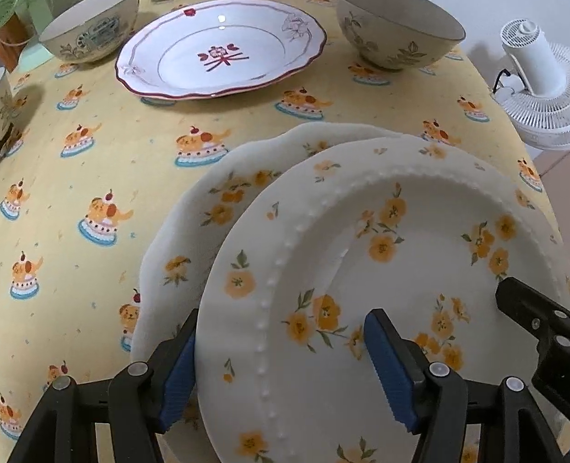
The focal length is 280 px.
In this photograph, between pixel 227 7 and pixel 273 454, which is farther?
pixel 227 7

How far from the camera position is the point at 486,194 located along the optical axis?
0.406 feet

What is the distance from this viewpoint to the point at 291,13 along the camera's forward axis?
0.214m

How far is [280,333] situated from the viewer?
104 millimetres

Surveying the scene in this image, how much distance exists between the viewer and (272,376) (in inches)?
3.69

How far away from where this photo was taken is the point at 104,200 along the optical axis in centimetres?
16.3

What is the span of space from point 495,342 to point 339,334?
0.308 feet

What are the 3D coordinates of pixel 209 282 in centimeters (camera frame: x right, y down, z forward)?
(-2.9, 1.9, 10.4)

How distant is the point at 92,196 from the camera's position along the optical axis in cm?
16.3

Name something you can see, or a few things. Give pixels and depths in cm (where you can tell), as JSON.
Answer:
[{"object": "red-patterned plate", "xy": [219, 47], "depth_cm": 22.1}, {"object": "white fan", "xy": [548, 84]}]

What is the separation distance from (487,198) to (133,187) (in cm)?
21.5

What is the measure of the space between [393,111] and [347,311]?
0.561 feet

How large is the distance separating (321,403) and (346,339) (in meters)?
0.031

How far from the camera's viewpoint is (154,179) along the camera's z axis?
170 millimetres

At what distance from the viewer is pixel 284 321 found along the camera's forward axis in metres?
0.107

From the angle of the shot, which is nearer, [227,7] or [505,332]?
[505,332]

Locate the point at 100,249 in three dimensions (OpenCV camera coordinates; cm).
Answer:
(-11.6, 1.0, 15.0)

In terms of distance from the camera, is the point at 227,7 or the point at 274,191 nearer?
the point at 274,191
